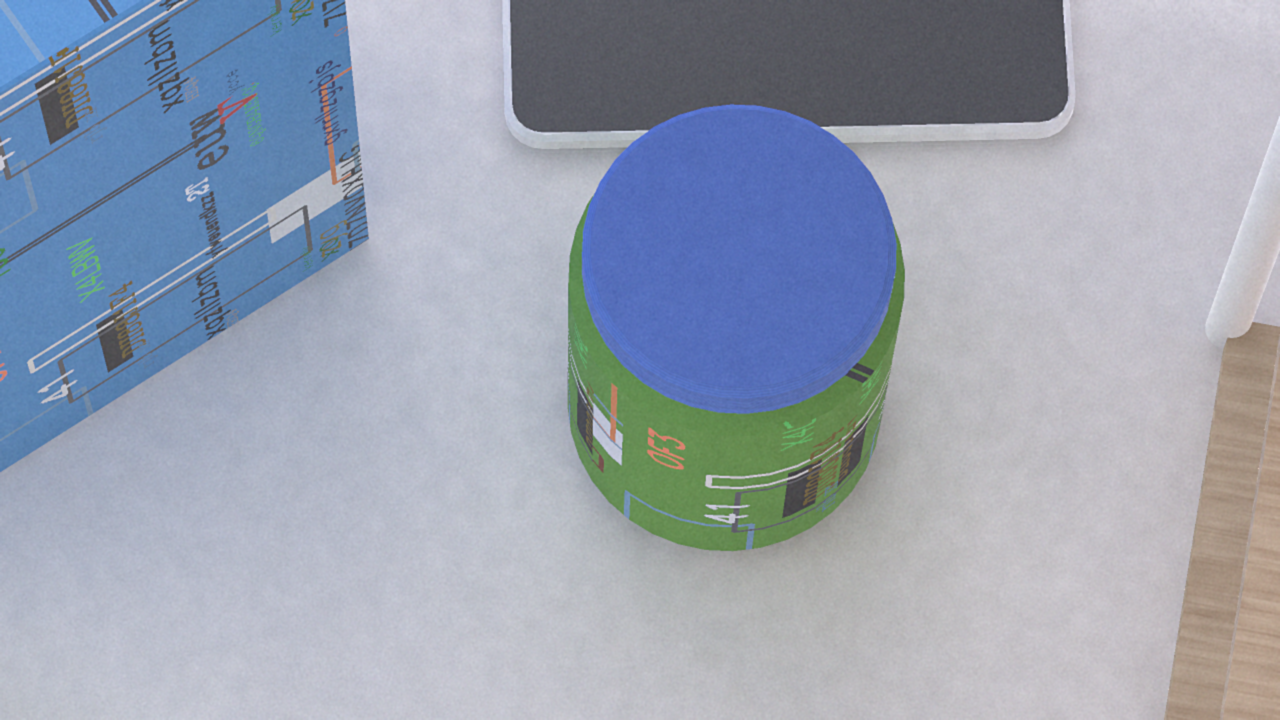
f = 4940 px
<question>What distance separates point (666, 461) from the camera? Round it.</question>
<answer>About 121 centimetres.</answer>
<question>need distance the jar at (732, 327) to point (598, 111)
Round it.</question>
<answer>About 15 centimetres.</answer>
<question>How much is the distance from point (455, 357) to point (659, 162)? Round it.</question>
<answer>About 13 centimetres.</answer>
<question>In this picture, how far from the camera is point (598, 111)? Round it.</question>
<answer>About 130 centimetres.</answer>
<question>Checking: how far is the jar at (732, 327) from my camera right now? Round it.</question>
<answer>About 116 centimetres.</answer>
